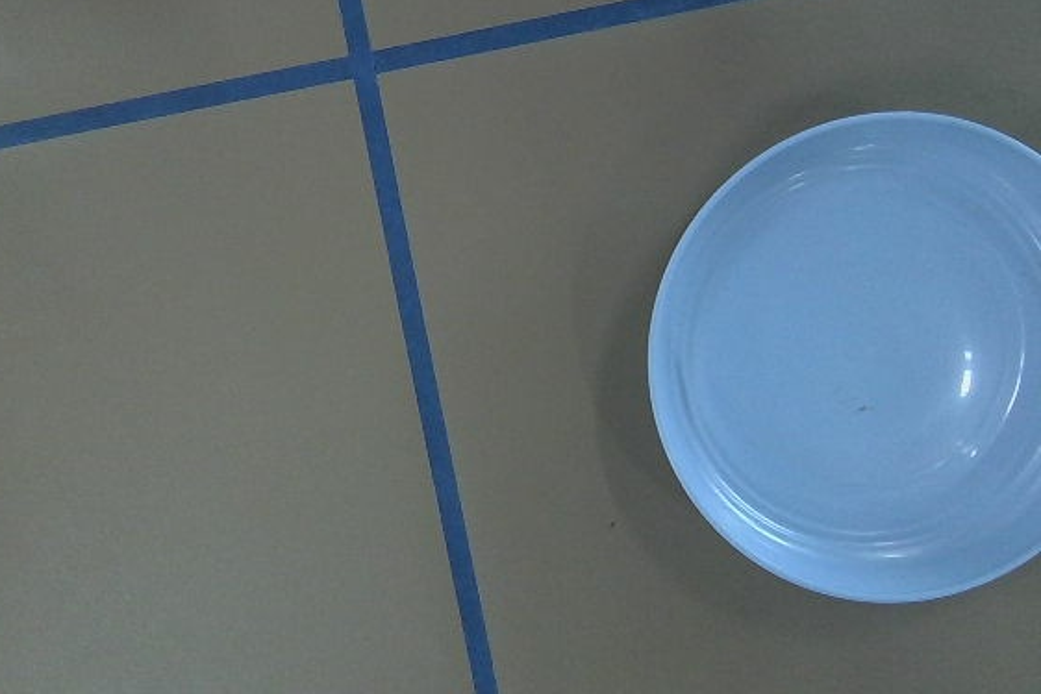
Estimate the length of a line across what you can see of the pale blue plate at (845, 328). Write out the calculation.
Actual span ~ 19.4 cm
Opposite edges: (844, 119), (844, 596)
Span in pixels = 596 - 119 = 477 px
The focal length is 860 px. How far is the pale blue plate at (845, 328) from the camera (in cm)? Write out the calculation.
Depth = focal length * actual span / span in pixels = 860 * 19.4 / 477 = 35.0 cm
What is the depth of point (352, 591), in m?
0.361
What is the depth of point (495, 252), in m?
0.360
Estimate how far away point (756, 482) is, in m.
0.357
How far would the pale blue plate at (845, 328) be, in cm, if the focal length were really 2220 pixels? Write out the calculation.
Depth = focal length * actual span / span in pixels = 2220 * 19.4 / 477 = 90.3 cm
